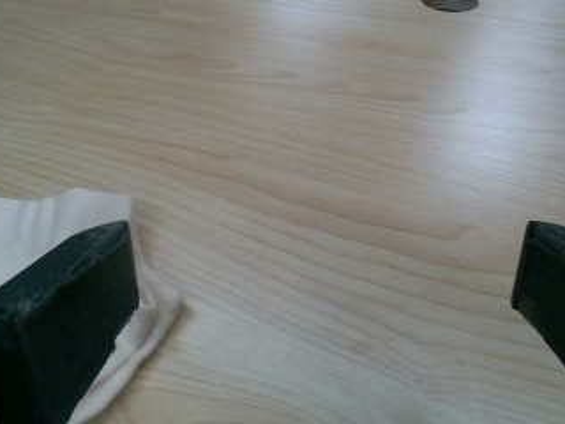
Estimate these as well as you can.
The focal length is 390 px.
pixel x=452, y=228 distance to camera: 0.181 metres
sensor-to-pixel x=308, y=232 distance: 0.186 metres
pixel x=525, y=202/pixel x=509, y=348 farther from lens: pixel x=525, y=202
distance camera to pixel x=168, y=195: 0.209 metres
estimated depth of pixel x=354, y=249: 0.177 metres
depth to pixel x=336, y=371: 0.143 metres
